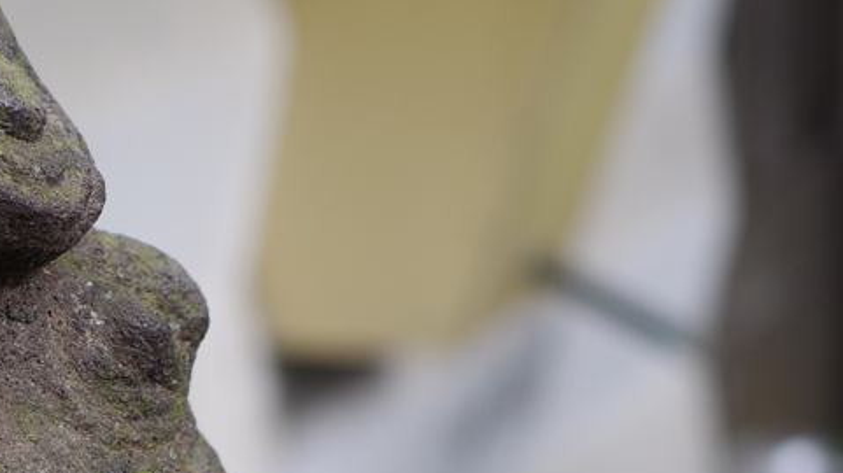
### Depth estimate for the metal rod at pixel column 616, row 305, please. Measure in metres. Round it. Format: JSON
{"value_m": 2.9}

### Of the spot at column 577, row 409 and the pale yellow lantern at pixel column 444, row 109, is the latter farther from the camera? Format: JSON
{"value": false}

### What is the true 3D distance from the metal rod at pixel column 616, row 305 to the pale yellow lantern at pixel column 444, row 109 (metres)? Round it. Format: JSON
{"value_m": 0.2}

